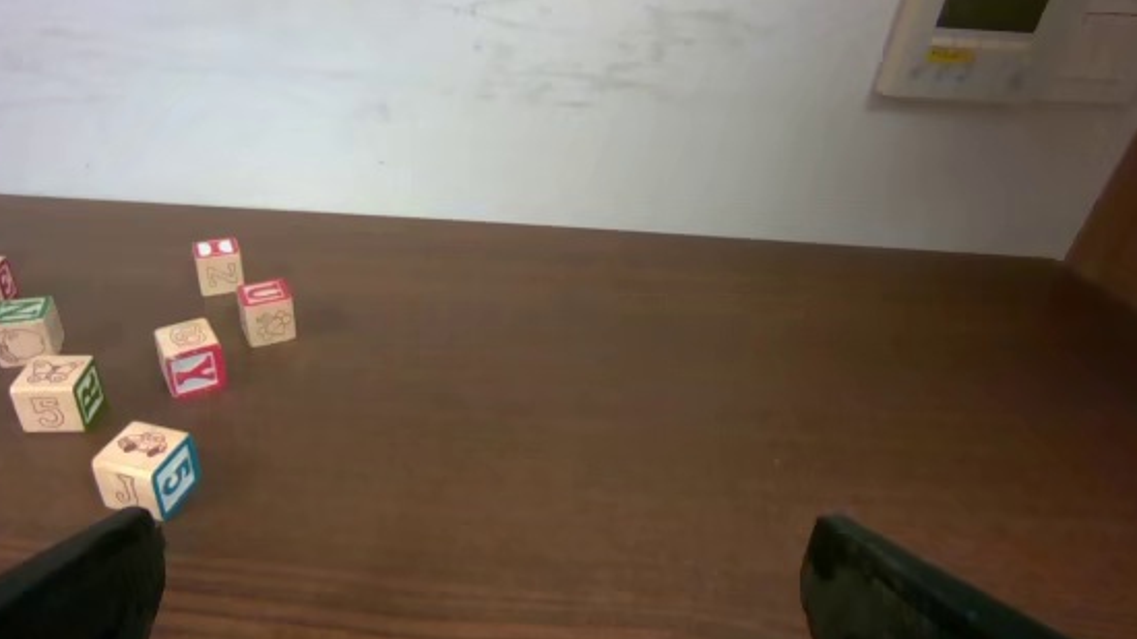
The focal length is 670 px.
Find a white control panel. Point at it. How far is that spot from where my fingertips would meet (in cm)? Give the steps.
Where the fingertips would meet: pixel (478, 545), depth ≈ 9.5 cm
White control panel: pixel (1007, 13), depth ≈ 51.7 cm
Forward = object depth - fingertip depth = 51.7 - 9.5 = 42.2 cm
Right of the fingertips ≈ 41.1 cm
Down from the fingertips ≈ -25.8 cm
Straight-line distance = √(forward² + right² + down²) = √(42.2² + 41.1² + (-25.8)²) = 64.3 cm
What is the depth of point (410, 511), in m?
0.32
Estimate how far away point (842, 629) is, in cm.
8.5
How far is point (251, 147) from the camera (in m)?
0.60
